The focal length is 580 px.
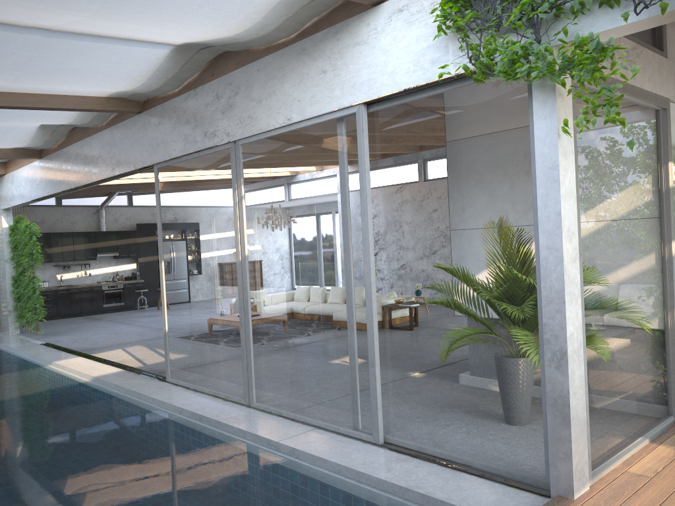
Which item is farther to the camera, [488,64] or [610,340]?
[610,340]

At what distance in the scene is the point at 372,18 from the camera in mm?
4484

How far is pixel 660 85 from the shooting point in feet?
15.3

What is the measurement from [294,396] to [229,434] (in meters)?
0.68

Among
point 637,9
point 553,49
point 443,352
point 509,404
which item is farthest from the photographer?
point 443,352

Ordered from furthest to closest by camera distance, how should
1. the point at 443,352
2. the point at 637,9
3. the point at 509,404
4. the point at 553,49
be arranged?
1. the point at 443,352
2. the point at 509,404
3. the point at 553,49
4. the point at 637,9

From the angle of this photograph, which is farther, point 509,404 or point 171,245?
point 171,245

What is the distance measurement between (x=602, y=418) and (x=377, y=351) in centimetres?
168

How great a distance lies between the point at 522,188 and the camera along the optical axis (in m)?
3.75

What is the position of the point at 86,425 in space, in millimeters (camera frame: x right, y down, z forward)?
(-2520, 1732, 5873)

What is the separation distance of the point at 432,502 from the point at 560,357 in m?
1.22

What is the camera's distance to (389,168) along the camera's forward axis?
15.0 feet

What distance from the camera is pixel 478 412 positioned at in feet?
13.4

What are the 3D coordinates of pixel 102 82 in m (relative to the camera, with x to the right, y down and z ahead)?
(-2.51, -1.82, 6.24)

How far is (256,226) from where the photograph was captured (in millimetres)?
5779

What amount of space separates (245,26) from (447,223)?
2.42 metres

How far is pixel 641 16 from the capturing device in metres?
3.09

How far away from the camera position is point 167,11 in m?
4.37

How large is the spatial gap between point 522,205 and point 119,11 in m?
3.15

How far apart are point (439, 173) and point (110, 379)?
5.53 meters

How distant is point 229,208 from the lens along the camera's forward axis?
611 cm

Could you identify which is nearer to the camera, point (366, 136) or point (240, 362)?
point (366, 136)

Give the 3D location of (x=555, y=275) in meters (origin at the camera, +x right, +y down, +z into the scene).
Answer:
(1.31, 0.13, 3.52)
